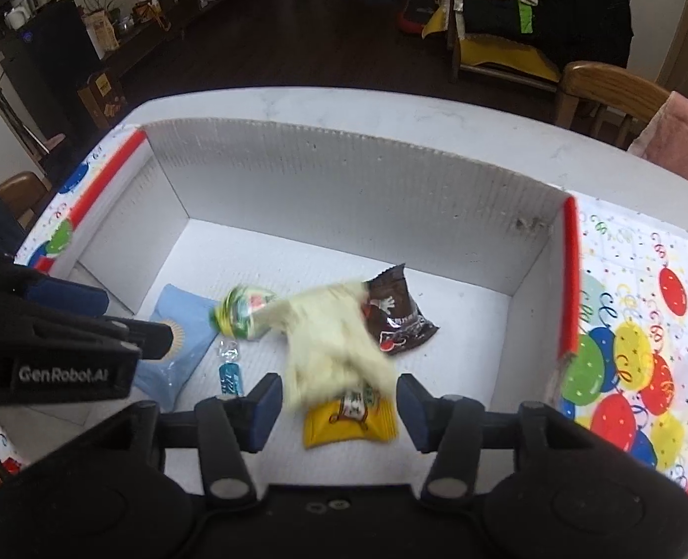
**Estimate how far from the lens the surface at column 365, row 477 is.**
around 196 mm

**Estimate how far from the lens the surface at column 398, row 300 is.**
around 205 mm

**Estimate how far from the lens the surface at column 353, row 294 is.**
around 207 mm

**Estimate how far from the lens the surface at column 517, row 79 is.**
around 1467 mm

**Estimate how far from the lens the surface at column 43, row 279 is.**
around 141 mm

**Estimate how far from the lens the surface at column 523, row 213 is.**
around 185 mm

